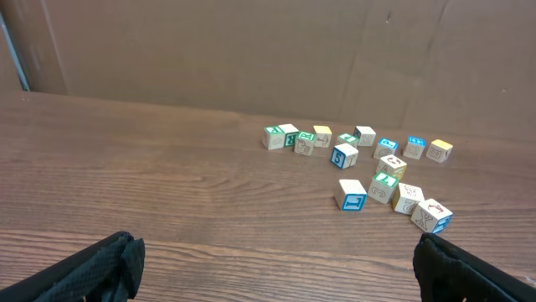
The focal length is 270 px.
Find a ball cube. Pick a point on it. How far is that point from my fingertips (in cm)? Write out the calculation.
Where the fingertips would meet: pixel (265, 248), depth ≈ 9.5 cm
Ball cube: pixel (350, 193), depth ≈ 35.3 cm
Ahead = object depth − fingertip depth = 35.3 − 9.5 = 25.8 cm
Right of the fingertips ≈ 10.7 cm
Down from the fingertips ≈ 2.0 cm
Distance = √(ahead² + right² + down²) = √(25.8² + 10.7² + 2.0²) = 28.0 cm
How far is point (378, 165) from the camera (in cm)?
44.8
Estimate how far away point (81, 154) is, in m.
0.413
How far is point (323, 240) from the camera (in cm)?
31.9
